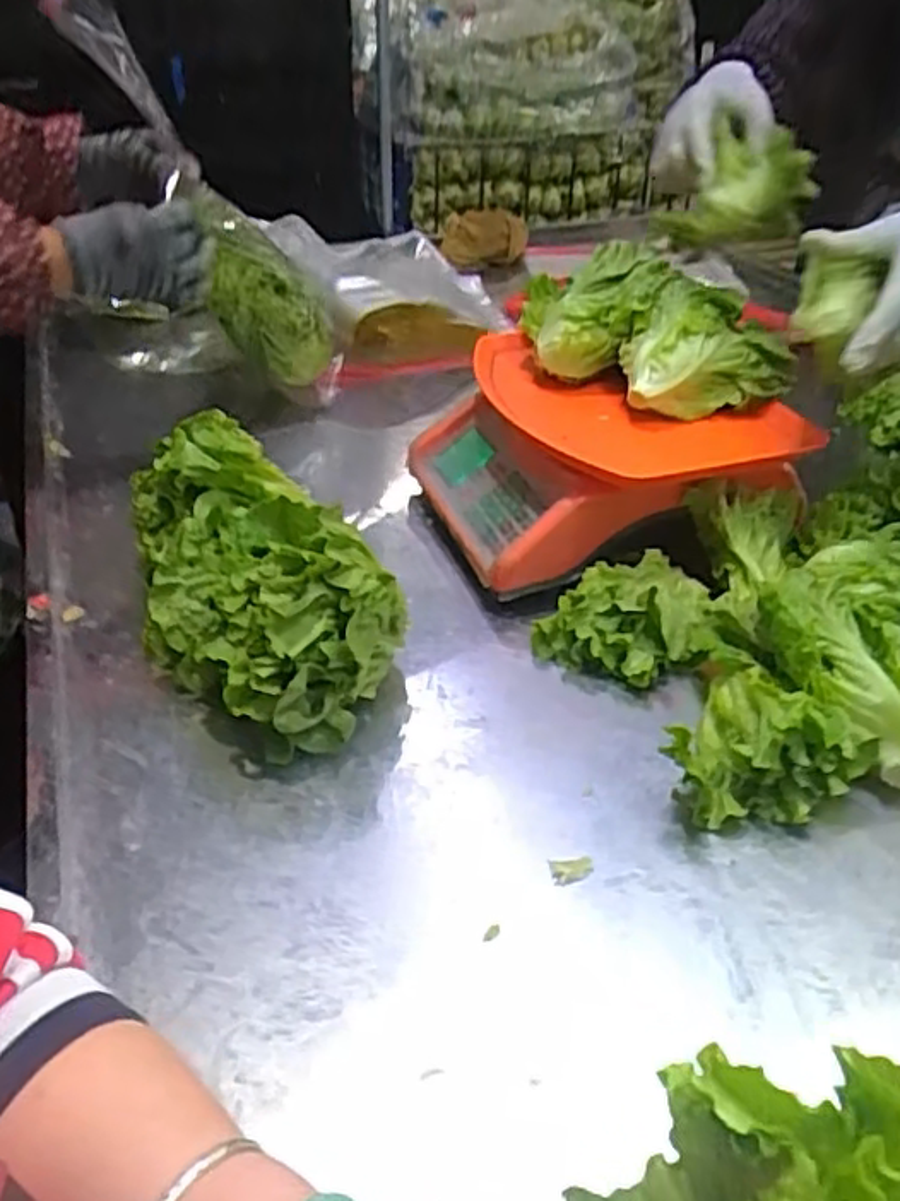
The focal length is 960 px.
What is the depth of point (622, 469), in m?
0.814
